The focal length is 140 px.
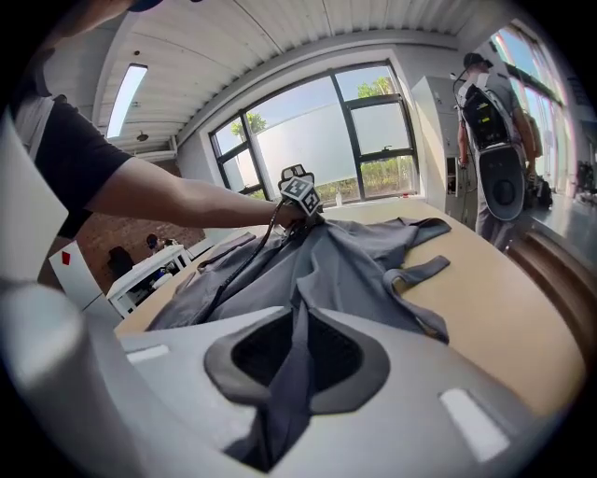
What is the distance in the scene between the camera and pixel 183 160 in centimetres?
244.6

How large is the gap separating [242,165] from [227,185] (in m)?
0.574

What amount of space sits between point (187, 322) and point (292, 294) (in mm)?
219

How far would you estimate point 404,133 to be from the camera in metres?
1.490

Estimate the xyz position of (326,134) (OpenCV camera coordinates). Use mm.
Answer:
(409, -1624, 1874)

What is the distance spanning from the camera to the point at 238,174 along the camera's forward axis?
2.610 metres

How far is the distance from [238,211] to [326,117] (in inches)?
93.72

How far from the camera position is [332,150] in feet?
6.434

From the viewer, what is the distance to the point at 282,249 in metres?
0.377

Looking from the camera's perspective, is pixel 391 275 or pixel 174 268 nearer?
pixel 391 275

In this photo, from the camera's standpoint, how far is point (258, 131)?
2116 mm

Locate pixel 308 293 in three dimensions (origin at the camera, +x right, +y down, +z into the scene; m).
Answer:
(0.012, 0.079, 0.196)

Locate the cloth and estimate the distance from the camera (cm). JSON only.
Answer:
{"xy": [292, 369], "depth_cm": 11.4}

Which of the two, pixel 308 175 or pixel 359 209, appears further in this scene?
pixel 308 175

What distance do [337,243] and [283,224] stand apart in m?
0.165

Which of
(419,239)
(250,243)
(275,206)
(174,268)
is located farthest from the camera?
(174,268)

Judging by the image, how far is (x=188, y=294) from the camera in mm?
291

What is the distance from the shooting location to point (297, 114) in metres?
1.833
